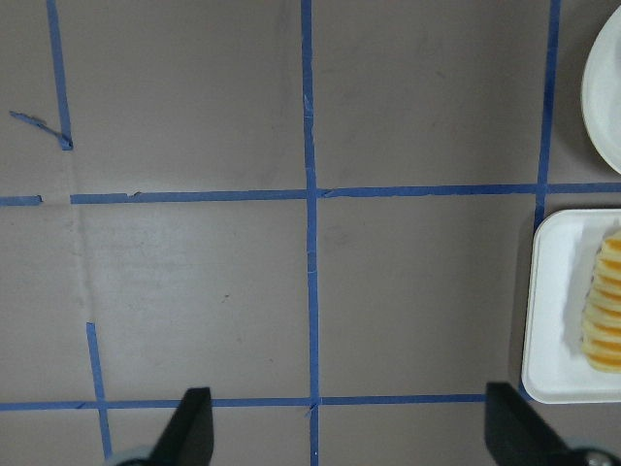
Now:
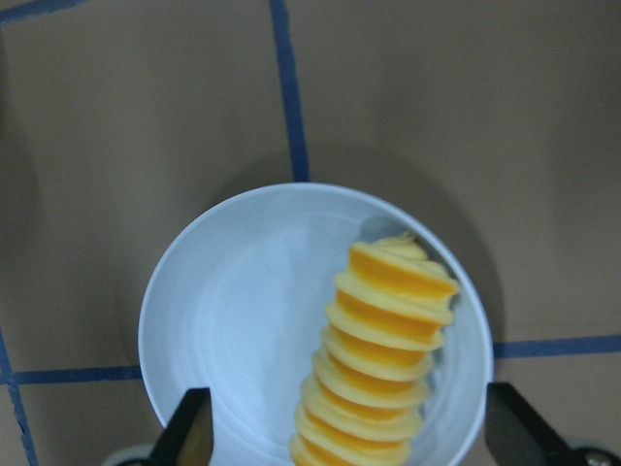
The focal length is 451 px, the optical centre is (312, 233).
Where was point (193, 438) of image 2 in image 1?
on the gripper
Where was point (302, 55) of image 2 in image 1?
[64, 15]
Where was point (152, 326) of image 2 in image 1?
out of view
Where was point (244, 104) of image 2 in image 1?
[28, 38]
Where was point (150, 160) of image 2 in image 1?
out of view
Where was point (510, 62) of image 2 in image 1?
[175, 38]
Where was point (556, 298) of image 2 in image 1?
[198, 169]
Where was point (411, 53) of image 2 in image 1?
[124, 25]
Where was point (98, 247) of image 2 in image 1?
out of view
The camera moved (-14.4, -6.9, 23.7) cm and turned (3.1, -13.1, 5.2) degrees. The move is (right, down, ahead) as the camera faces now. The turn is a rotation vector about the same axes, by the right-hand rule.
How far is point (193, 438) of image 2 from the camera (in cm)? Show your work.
Same point in image 1: it moves with the camera, so can't triangulate
Depth ≈ 12.4 cm
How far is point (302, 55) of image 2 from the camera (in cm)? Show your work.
Same point in image 1: (64, 15)
Lens distortion: small
With the camera's turn undone = (64, 15) rotated by (-3.1, 13.1, -5.2) degrees = (174, 79)
Shift in x = 174 − 302 = -128 px
Pixels from centre = 174 − 312 = -138 px
Depth = (focal length × move right − pixels from centre × move ahead) / shift = (451 × (-14.4) − (-138) × 23.7) / (-128) = (-6494.4 − (-3270.6)) / (-128) = -3223.8 / (-128) = 25.2 cm
